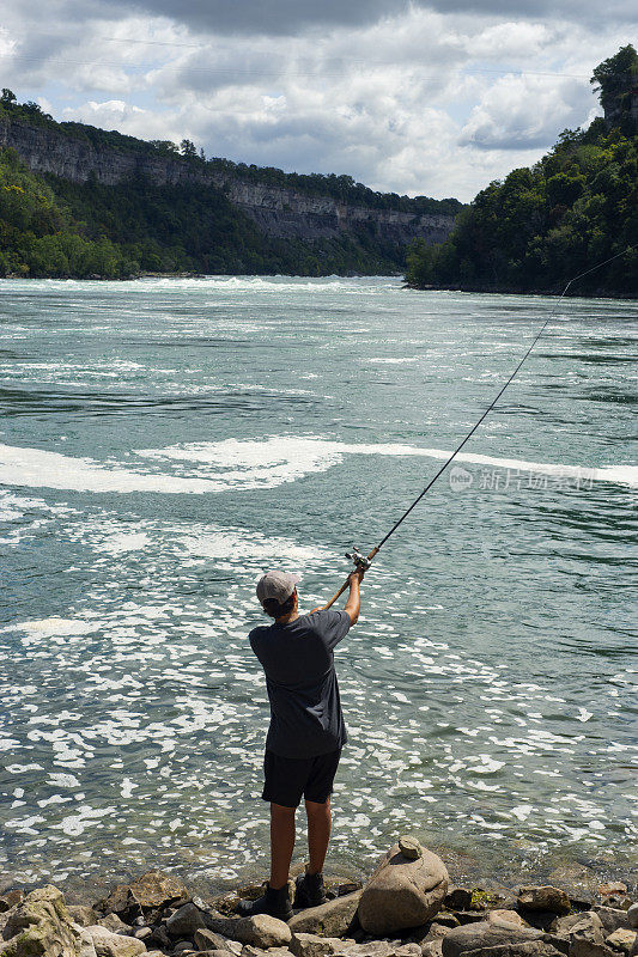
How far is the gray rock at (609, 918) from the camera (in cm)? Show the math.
Edges: (591, 910), (631, 929)
True span: about 18.7 cm
Span in the image = sqrt((631 - 591)^2 + (929 - 910)^2) = 44 px
Focal length: about 1010 px
Depth = focal length * true span / span in the image = 1010 * 18.7 / 44 = 429.2 cm
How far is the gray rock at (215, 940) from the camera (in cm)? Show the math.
Edges: (193, 941), (229, 945)
True span: about 14.5 cm
Span in the image = sqrt((229 - 193)^2 + (945 - 941)^2) = 36 px
Depth = focal length * true span / span in the image = 1010 * 14.5 / 36 = 406.8 cm
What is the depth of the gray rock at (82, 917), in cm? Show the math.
Edges: (68, 914), (97, 914)
True span: about 13.0 cm
Span in the image = 97 - 68 = 29 px
Depth = focal length * true span / span in the image = 1010 * 13.0 / 29 = 452.8 cm
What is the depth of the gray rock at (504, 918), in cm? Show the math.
Edges: (485, 918), (528, 925)
True span: about 18.7 cm
Span in the image = sqrt((528 - 485)^2 + (925 - 918)^2) = 44 px
Depth = focal length * true span / span in the image = 1010 * 18.7 / 44 = 429.2 cm
